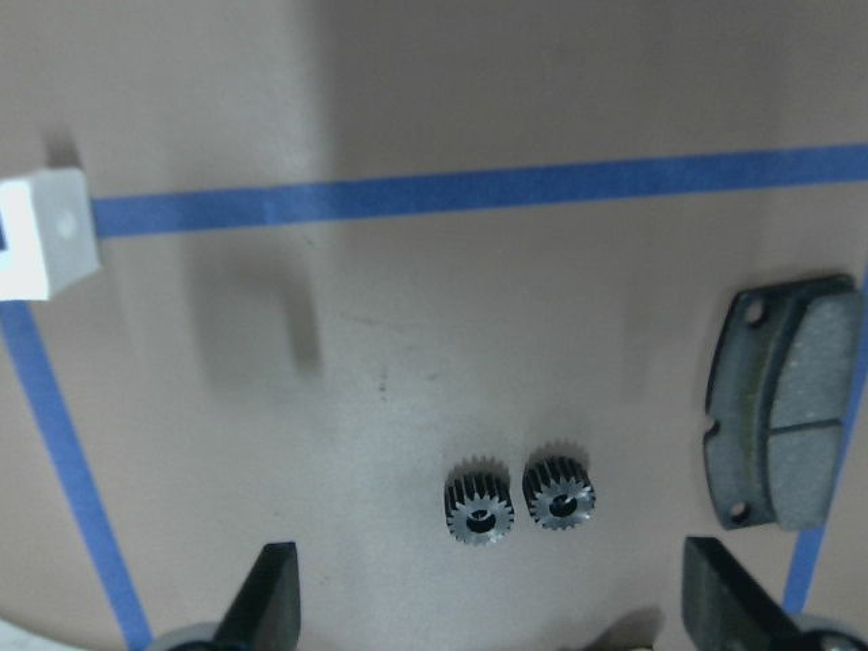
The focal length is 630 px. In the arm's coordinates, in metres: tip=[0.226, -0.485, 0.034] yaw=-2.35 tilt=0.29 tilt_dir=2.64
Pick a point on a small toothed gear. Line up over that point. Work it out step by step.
Small toothed gear: at (559, 491)
Going straight down, the gripper lands at: (465, 456)
Offset right in the image ≈ 0.028 m
Offset up in the image ≈ -0.008 m
Image right, in the arm's axes = (cos(yaw), sin(yaw)) = (cos(-2.35), sin(-2.35)) = (-0.703, -0.711)
Image up, in the arm's axes = (-sin(yaw), cos(yaw)) = (0.711, -0.703)
Move = offset right × image right + offset up × image up = 0.028 × (-0.703, -0.711) + (-0.008) × (0.711, -0.703) = (-0.025, -0.014) m
Target = tip + move = (0.226, -0.485) + (-0.025, -0.014) = (0.201, -0.499) m
Distance to move = √((-0.025)² + (-0.014)²) = 0.029 m
Lined up before the move (within 0.02 m)? 0.029 ≥ 0.02, so no
